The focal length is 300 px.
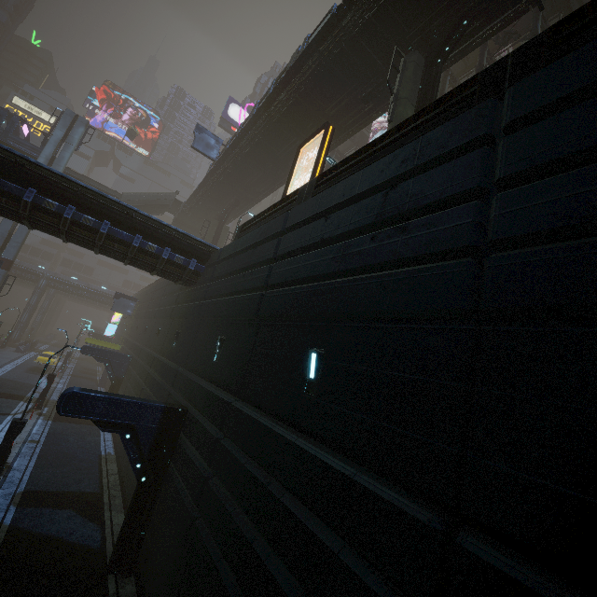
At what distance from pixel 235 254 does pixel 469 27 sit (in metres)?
14.2

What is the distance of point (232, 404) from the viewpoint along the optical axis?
7.86 metres

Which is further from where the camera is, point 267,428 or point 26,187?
point 26,187

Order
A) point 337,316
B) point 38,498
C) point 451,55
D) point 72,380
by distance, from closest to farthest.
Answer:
point 337,316 < point 38,498 < point 451,55 < point 72,380

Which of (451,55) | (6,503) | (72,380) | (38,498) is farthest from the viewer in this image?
(72,380)

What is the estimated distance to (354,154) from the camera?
27.7 ft

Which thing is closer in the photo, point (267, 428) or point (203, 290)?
point (267, 428)

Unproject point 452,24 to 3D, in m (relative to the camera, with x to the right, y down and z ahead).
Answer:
(6.35, -11.26, 12.27)

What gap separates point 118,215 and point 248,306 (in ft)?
28.2

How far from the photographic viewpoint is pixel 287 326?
746 centimetres

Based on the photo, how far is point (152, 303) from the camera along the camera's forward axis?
2706 cm

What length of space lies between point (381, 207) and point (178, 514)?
30.6ft

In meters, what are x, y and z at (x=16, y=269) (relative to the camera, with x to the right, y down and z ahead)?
(-46.00, -4.79, 48.66)

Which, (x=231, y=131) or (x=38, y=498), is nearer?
(x=38, y=498)

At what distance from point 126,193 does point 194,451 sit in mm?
36426

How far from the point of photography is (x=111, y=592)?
8312mm

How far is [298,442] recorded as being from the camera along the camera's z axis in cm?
538

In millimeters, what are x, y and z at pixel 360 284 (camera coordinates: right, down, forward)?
(1152, -268, 5543)

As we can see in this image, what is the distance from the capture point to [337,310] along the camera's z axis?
5812 mm

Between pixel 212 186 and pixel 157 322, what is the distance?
16.0 metres

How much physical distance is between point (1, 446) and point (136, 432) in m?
6.68

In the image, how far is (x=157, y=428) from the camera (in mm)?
9641

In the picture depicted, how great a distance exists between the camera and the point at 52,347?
56125mm
